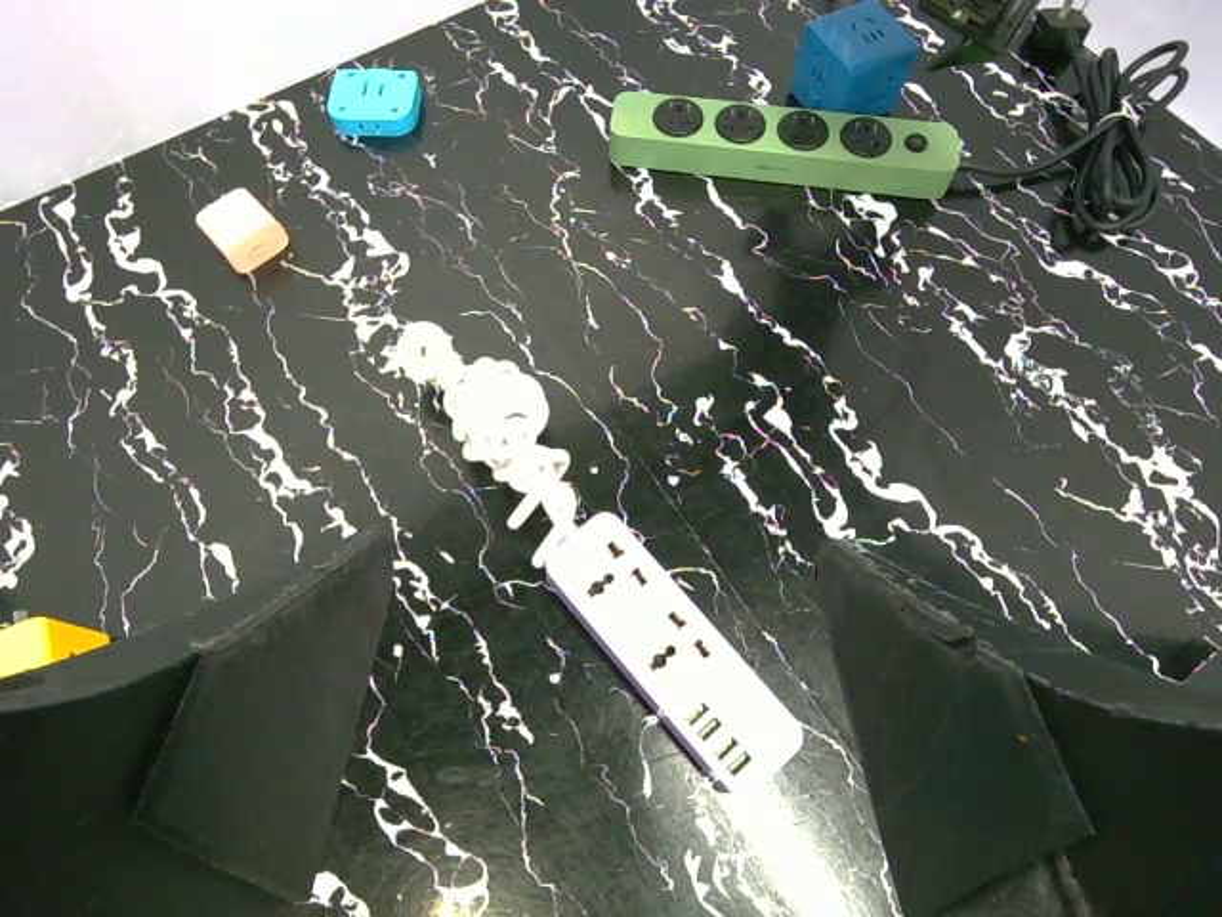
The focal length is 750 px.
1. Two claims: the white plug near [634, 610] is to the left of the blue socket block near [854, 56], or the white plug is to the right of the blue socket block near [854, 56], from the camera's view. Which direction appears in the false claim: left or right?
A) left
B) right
B)
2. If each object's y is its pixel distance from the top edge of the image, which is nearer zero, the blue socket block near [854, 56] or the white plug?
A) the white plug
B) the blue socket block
B)
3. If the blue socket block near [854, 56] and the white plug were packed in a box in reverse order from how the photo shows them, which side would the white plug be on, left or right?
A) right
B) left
A)
